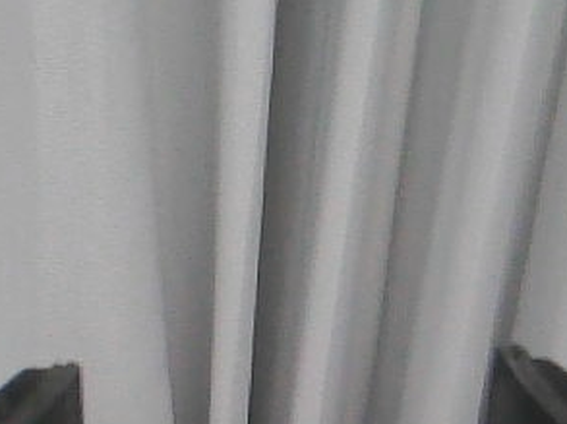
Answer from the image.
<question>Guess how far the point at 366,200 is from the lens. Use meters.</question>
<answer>0.643</answer>
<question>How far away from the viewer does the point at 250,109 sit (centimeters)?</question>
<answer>58.9</answer>
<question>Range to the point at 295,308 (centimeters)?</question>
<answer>67.3</answer>
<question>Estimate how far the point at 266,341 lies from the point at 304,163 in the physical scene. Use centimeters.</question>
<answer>13.5</answer>
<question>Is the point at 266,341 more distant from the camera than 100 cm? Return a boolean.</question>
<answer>false</answer>
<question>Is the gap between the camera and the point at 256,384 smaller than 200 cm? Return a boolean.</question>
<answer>true</answer>
